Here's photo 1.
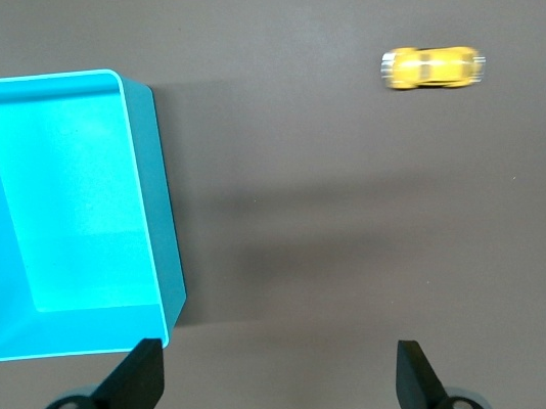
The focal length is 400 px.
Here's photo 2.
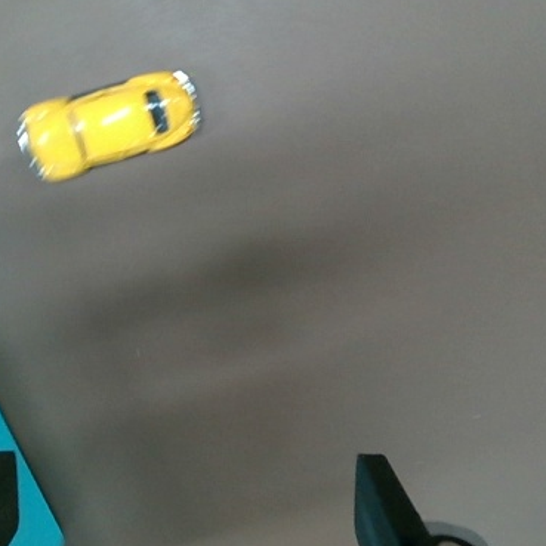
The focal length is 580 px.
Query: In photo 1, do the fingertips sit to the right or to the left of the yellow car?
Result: Left
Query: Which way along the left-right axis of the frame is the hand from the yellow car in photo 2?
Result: Right
